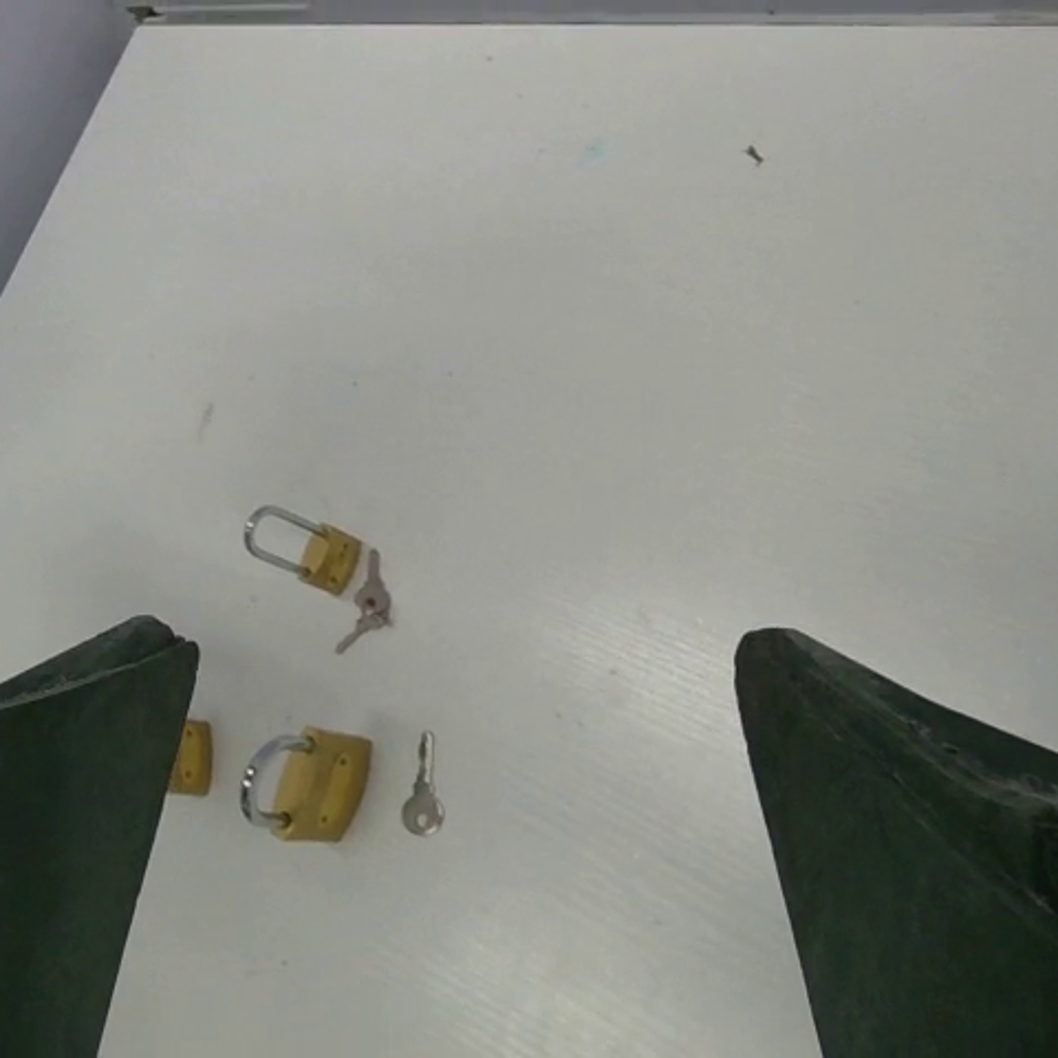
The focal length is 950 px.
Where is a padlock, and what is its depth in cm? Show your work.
Location: (329, 759)
Endpoints: (292, 840), (315, 727)
Apparent size = √((315 − 292)² + (840 − 727)²) = 115 px
Actual size ≈ 4.7 cm
Distance from the camera = focal length × actual size ÷ apparent size = 950 × 4.7 ÷ 115 = 38.8 cm
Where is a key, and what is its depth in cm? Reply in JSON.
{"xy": [422, 814], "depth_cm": 41.5}
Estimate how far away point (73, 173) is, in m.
0.705
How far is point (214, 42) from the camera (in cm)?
66.8
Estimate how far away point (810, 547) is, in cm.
37.2
